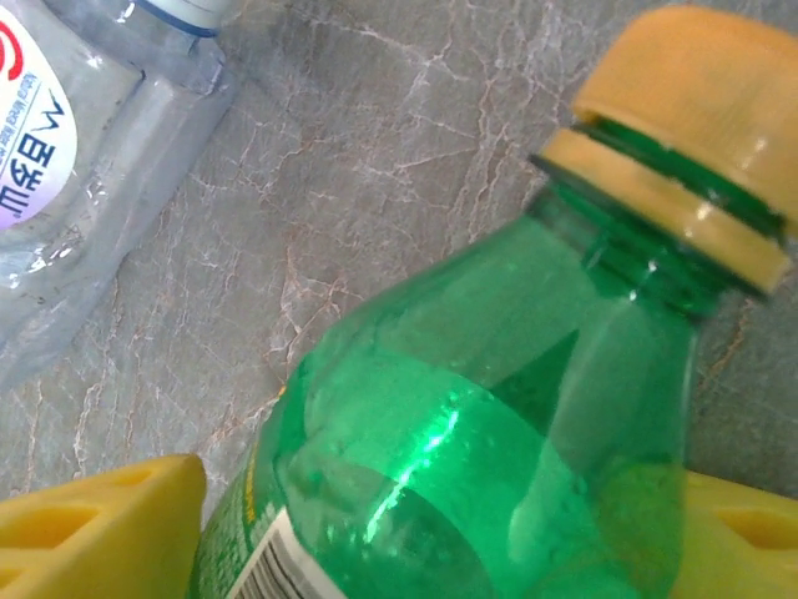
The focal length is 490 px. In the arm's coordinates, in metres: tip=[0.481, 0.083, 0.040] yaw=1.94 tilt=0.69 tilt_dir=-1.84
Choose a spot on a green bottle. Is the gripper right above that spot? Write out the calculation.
Green bottle: at (475, 439)
Spot straight below the gripper: (405, 478)
Error right in the image ≈ 0.026 m
Error up in the image ≈ 0.019 m
Image right, in the arm's axes = (cos(yaw), sin(yaw)) = (cos(1.94), sin(1.94)) = (-0.361, 0.933)
Image up, in the arm's axes = (-sin(yaw), cos(yaw)) = (-0.933, -0.361)
Move = error right × image right + error up × image up = 0.026 × (-0.361, 0.933) + 0.019 × (-0.933, -0.361) = (-0.027, 0.017) m
Goal = tip + move = (0.481, 0.083) + (-0.027, 0.017) = (0.454, 0.100) m
Distance to move = √((-0.027)² + 0.017²) = 0.032 m
Lined up (within 0.02 m)? 0.032 ≥ 0.02, so no
